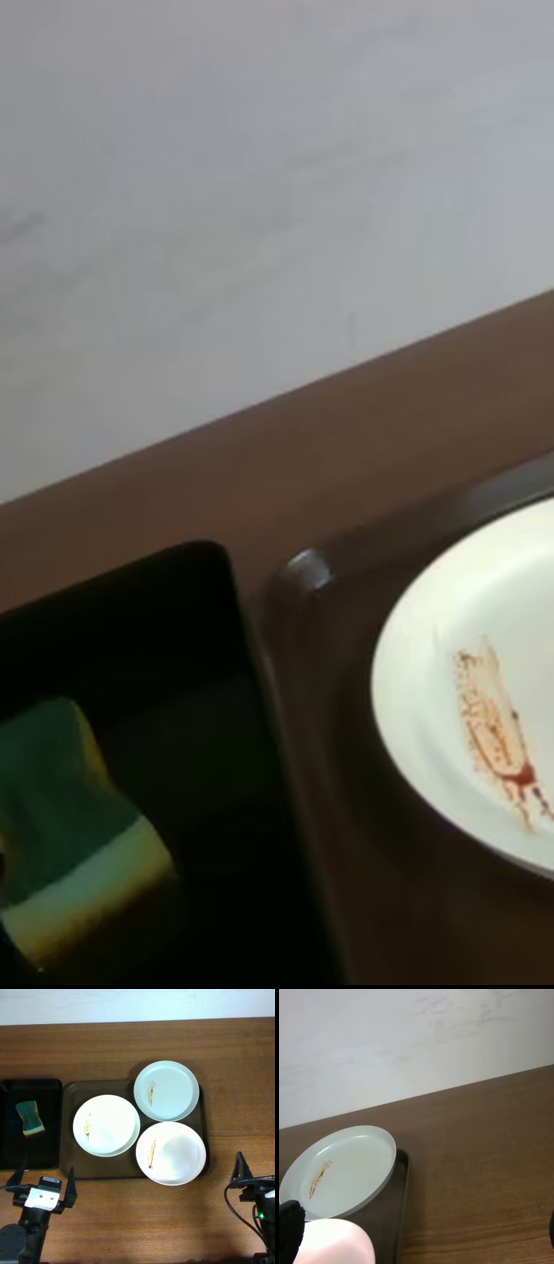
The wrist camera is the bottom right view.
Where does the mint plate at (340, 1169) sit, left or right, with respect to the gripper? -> For the mint plate at (340, 1169), it's left.
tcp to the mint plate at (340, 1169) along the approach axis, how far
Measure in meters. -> 0.273 meters or so.
